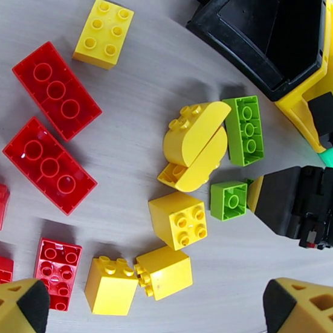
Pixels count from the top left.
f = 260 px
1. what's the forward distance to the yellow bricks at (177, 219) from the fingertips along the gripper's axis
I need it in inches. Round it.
4 inches more.
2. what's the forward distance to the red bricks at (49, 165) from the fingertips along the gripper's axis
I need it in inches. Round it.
4 inches more.
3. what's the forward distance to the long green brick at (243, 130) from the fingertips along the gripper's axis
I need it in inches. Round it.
6 inches more.
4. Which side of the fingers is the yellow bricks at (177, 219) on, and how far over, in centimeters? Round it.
2 centimeters to the right.
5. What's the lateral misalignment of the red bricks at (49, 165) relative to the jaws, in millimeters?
It's 69 millimeters to the left.
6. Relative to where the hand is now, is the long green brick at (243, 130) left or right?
From what I can see, right.
